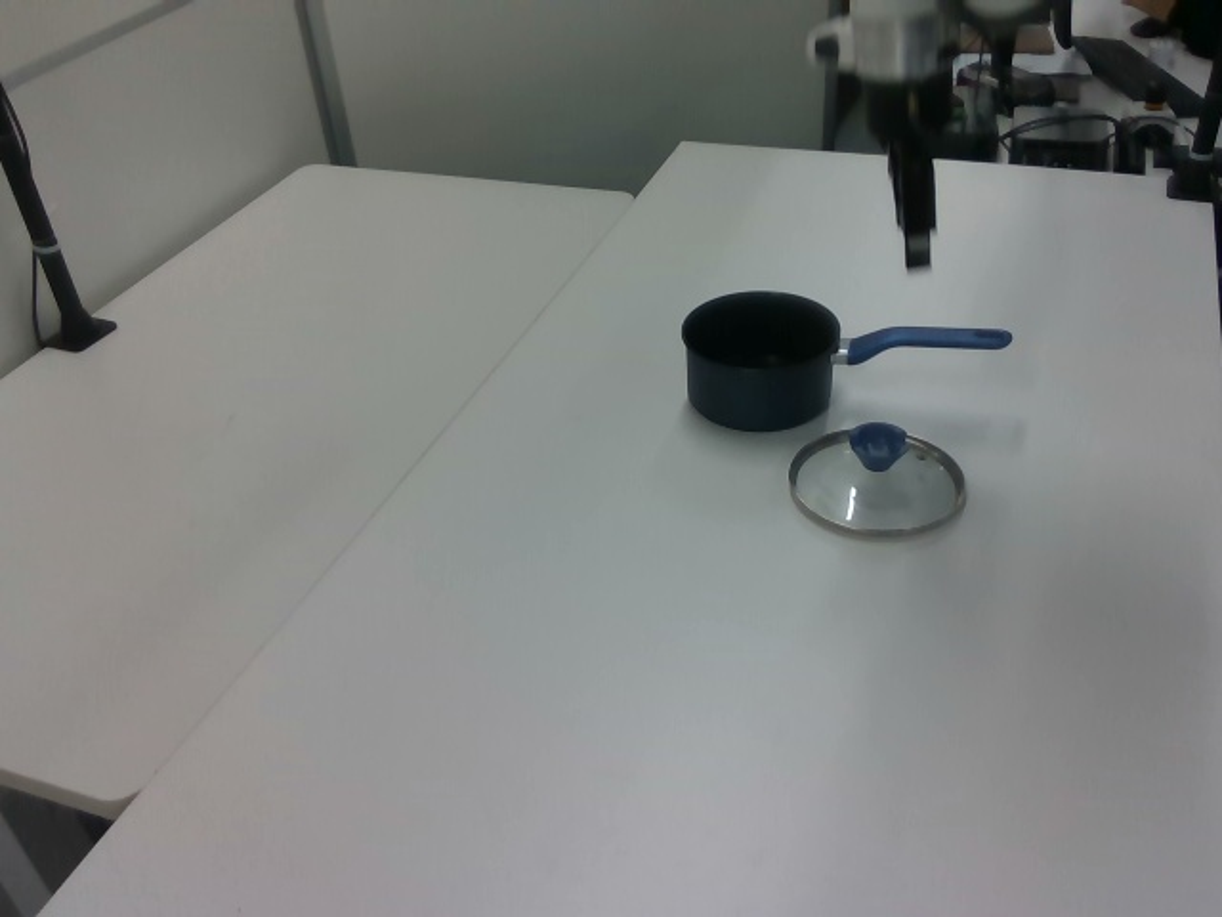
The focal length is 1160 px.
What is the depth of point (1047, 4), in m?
0.81
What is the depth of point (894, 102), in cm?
96.8
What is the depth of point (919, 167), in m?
0.97
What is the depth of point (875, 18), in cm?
92.9
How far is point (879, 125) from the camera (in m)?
0.99
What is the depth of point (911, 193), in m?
0.98
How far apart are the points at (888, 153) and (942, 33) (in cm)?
12.7
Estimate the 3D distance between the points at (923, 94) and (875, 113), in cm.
4.3
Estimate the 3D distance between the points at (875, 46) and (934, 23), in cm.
4.8
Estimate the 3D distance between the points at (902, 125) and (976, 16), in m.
0.16
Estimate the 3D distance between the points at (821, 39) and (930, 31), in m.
0.10
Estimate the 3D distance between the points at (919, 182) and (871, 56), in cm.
11.0
